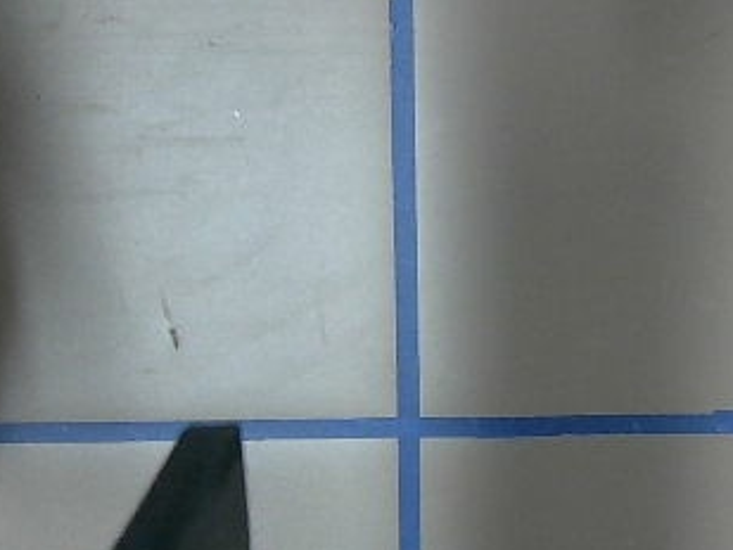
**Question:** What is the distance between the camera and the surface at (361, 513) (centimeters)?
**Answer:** About 51.7 centimeters.

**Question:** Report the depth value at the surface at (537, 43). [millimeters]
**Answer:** About 440 millimeters.

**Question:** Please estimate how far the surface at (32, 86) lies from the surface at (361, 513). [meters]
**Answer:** About 0.234 meters.

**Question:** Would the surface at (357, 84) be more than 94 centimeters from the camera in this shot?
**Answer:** Nope.

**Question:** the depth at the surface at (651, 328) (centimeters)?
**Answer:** About 47.6 centimeters.

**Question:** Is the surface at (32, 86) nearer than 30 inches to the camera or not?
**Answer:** Yep.

